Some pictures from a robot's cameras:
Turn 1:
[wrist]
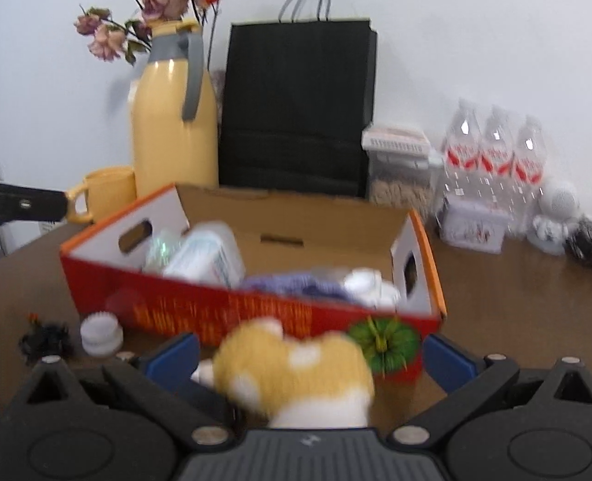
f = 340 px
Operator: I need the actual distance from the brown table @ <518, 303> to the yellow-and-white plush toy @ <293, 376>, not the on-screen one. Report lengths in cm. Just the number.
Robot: 31.5
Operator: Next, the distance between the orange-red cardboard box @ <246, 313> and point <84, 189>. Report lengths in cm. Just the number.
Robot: 40.9
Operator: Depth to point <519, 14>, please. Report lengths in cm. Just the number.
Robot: 41.9
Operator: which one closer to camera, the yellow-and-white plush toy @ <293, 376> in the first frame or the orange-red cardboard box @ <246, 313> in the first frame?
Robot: yellow-and-white plush toy
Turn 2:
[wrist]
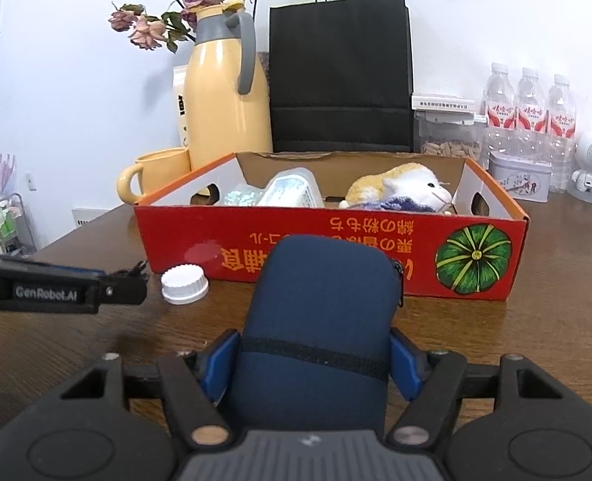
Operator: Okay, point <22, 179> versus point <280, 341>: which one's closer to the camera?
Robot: point <280, 341>
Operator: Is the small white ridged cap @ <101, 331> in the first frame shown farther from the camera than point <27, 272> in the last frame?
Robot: Yes
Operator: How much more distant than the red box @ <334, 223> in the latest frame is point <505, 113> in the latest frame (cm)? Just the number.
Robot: 25.1
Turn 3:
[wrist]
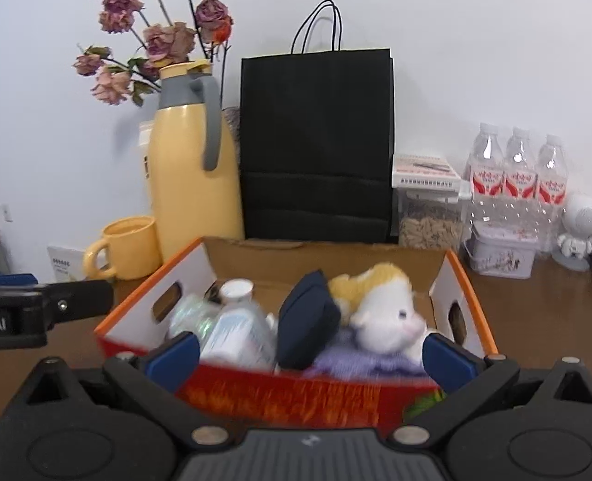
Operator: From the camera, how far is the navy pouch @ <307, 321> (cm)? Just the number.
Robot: 26.6
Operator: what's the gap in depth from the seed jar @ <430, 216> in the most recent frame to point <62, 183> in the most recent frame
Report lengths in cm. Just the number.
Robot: 45.3
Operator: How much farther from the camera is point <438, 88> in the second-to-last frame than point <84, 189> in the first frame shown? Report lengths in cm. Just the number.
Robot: 10.3
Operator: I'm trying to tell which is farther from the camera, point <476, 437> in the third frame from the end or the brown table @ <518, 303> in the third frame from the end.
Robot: brown table @ <518, 303> in the third frame from the end
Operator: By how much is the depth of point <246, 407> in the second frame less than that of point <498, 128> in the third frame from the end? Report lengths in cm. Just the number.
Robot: 39.6
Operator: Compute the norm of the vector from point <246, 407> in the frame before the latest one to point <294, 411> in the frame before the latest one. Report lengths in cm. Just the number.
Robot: 1.7
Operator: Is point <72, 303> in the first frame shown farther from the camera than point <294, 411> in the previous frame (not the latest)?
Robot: Yes
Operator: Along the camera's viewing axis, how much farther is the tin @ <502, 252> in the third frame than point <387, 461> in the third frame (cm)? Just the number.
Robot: 40.7
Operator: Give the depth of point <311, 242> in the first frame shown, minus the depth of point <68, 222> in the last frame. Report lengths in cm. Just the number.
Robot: -54.0
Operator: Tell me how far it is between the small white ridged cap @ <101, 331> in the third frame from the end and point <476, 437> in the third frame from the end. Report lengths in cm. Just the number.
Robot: 29.0
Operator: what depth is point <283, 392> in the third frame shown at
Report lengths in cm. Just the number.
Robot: 22.7
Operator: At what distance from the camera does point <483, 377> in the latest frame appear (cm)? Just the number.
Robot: 7.2
